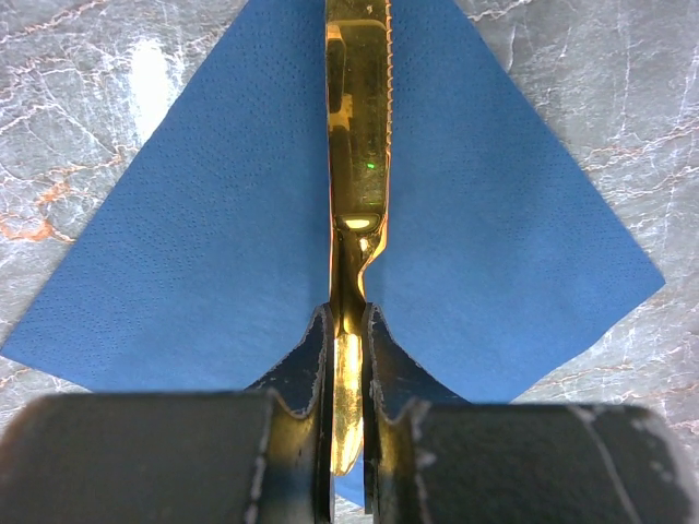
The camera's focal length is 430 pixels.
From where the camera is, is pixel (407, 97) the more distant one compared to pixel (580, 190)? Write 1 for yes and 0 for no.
0
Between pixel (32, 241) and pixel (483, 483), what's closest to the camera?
Pixel (483, 483).
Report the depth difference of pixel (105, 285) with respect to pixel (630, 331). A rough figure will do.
-51 mm.
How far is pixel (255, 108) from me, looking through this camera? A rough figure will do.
133 mm.
